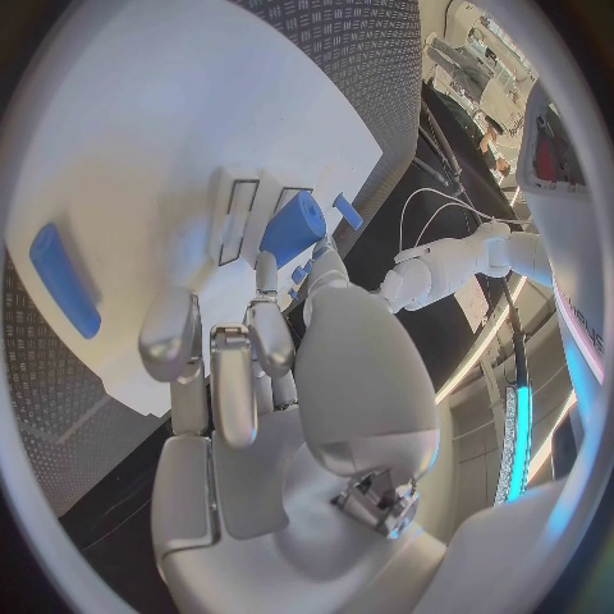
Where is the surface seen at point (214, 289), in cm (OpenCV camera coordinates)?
(-8.1, -1.2, 14.8)

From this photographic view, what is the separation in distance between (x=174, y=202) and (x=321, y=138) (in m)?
0.119

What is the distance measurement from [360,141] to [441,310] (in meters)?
1.091

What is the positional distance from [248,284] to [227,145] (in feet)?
0.454

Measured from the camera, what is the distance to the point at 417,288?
0.308 meters

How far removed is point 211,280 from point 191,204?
0.224 ft

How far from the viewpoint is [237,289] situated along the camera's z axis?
18.5cm

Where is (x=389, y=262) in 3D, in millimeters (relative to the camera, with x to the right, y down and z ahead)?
(411, -162, 732)

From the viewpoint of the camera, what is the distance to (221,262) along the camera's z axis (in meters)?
0.114

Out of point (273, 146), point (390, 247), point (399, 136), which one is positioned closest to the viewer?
point (273, 146)

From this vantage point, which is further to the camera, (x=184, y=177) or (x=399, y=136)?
(x=399, y=136)

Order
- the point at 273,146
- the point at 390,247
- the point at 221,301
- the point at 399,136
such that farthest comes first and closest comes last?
the point at 390,247, the point at 399,136, the point at 221,301, the point at 273,146

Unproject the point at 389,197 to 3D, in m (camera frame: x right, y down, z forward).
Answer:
(0.377, -0.372, 0.625)

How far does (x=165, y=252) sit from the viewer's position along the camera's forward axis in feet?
0.268

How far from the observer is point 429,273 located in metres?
0.306

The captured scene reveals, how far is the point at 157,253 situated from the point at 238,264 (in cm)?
8.0

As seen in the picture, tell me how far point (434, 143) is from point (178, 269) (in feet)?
3.032

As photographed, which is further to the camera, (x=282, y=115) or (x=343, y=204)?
(x=343, y=204)

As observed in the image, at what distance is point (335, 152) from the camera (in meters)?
0.146

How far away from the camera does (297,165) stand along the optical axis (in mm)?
122

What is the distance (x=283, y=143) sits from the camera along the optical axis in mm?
96

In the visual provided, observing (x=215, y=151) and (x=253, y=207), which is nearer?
(x=215, y=151)

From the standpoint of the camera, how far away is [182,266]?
3.93 inches
